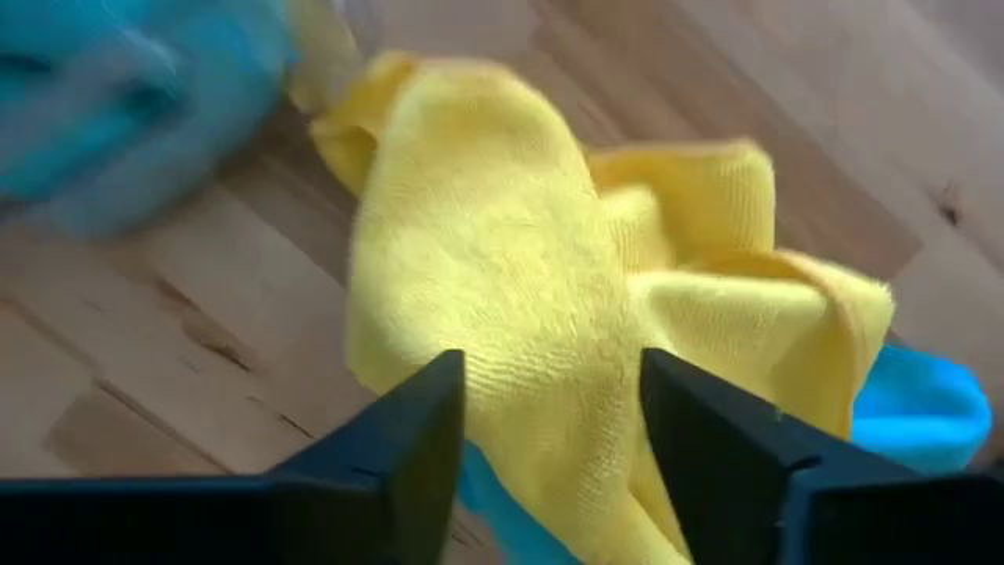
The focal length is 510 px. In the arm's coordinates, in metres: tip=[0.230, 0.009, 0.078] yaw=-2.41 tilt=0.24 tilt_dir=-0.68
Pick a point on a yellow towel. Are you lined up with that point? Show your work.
Yellow towel: at (502, 253)
Where the gripper would land: (552, 343)
Gap right in the image ≈ -0.013 m
Gap up in the image ≈ 0.023 m
Image right, in the arm's axes = (cos(yaw), sin(yaw)) = (cos(-2.41), sin(-2.41)) = (-0.744, -0.668)
Image up, in the arm's axes = (-sin(yaw), cos(yaw)) = (0.668, -0.744)
Move = gap right * image right + gap up * image up = -0.013 * (-0.744, -0.668) + 0.023 * (0.668, -0.744) = (0.025, -0.008) m
Goal = tip + move = (0.230, 0.009) + (0.025, -0.008) = (0.255, 0.001) m
Length of the move = sqrt(0.025^2 + (-0.008)^2) = 0.026 m
Lined up (within 0.02 m)? 0.026 >= 0.02, so no
